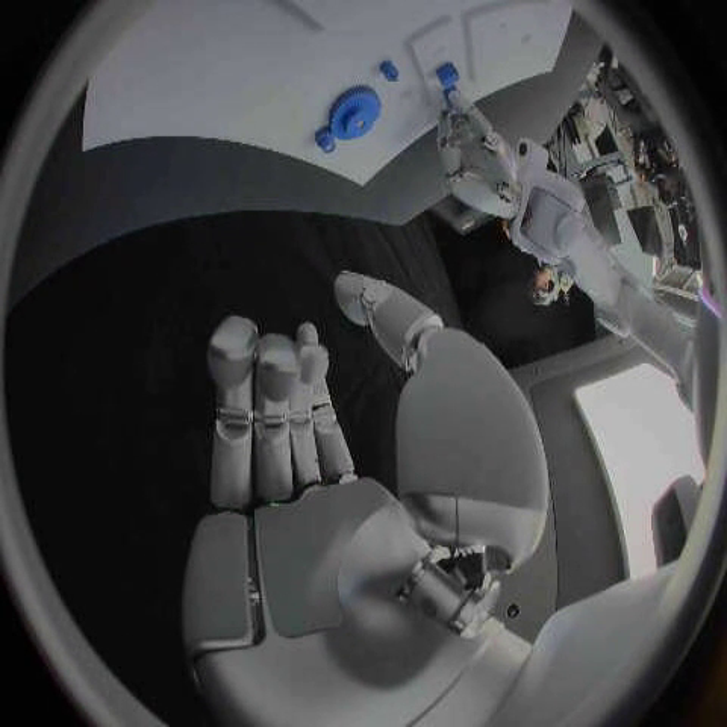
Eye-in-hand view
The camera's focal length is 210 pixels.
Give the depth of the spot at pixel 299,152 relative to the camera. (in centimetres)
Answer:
19.1 cm
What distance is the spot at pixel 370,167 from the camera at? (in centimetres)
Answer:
29.6 cm
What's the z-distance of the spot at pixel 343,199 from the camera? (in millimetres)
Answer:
365 mm
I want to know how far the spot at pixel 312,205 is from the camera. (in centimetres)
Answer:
33.1 cm
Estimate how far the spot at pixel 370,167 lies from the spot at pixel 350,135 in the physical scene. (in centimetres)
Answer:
13.8 cm
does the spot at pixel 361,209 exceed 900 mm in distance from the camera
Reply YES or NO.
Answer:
NO
